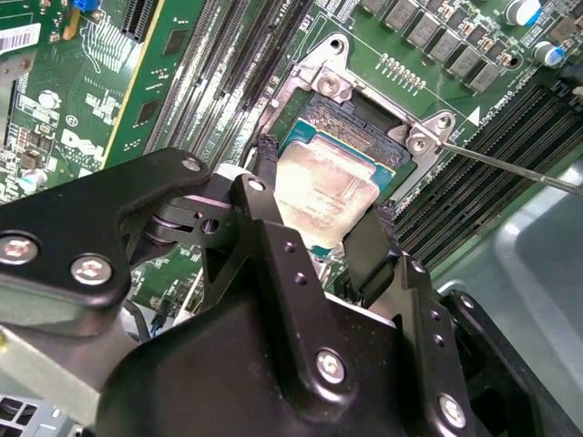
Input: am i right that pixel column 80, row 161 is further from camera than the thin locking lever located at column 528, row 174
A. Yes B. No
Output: A
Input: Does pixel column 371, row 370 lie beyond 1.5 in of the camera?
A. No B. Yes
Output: B
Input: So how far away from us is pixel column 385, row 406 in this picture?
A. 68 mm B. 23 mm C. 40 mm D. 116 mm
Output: A
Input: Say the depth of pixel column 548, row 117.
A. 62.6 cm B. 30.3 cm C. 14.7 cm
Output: C
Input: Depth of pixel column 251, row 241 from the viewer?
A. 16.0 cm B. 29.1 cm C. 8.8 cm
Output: C
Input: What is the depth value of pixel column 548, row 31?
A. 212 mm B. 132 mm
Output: B
